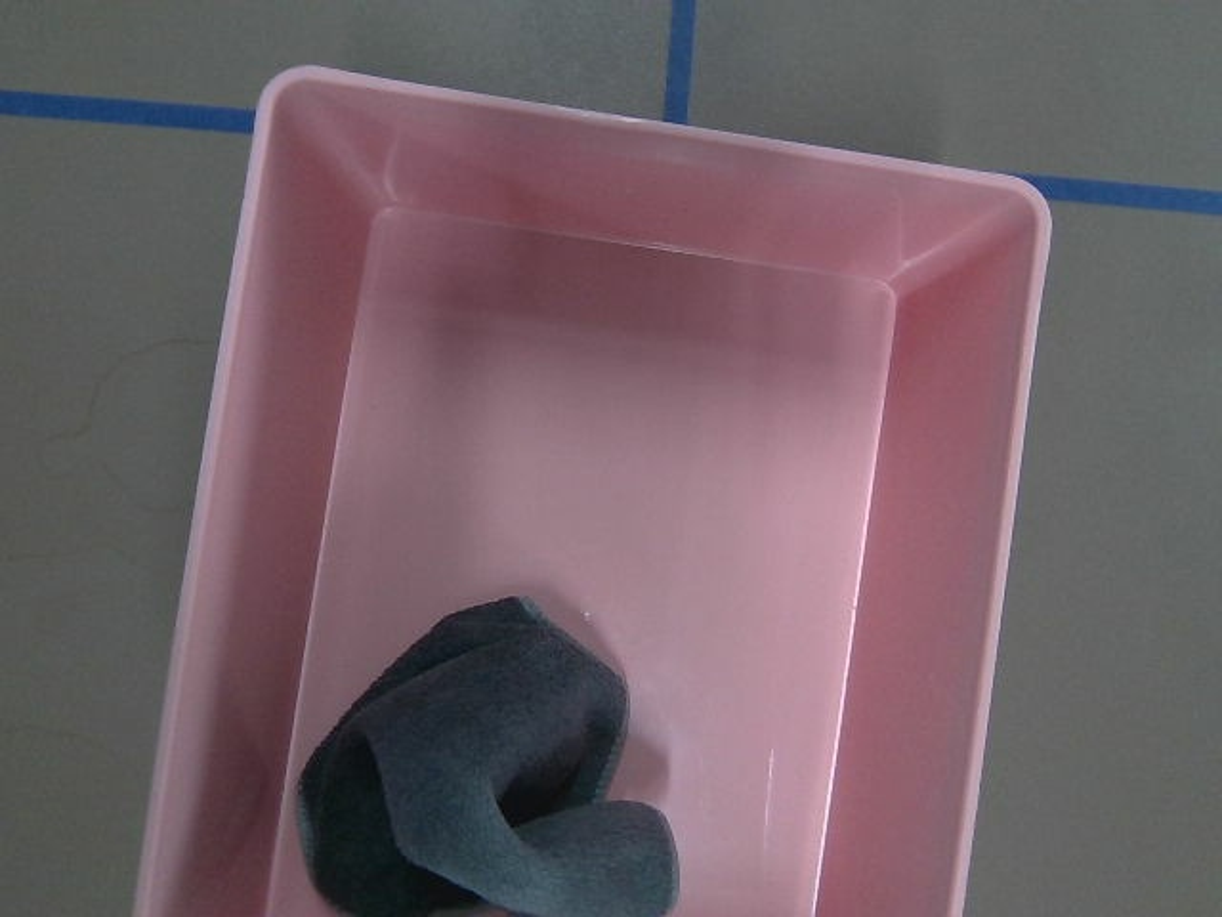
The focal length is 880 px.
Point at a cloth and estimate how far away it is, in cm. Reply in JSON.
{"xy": [487, 784], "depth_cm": 27.9}
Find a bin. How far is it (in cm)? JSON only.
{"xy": [287, 478], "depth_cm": 31.9}
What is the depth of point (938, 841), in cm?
27.8
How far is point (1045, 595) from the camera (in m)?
0.373
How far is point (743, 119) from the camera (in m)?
0.374
